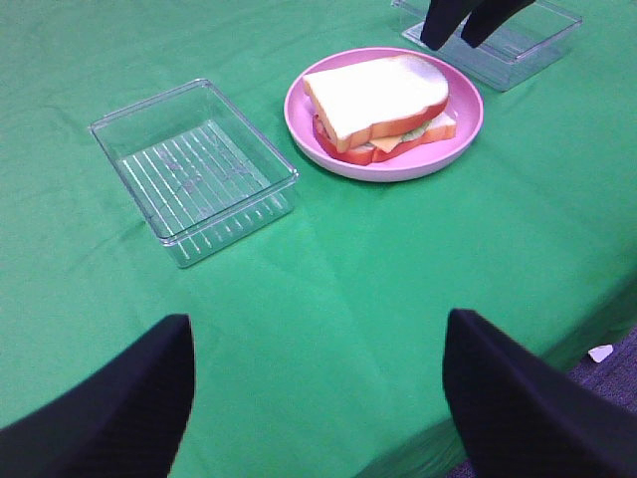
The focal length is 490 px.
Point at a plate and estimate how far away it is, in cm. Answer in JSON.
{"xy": [423, 159], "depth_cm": 50.1}
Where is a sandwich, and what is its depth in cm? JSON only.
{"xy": [379, 109], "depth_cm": 48.7}
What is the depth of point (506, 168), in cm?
49.8
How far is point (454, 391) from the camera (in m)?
0.114
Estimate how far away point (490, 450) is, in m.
0.096
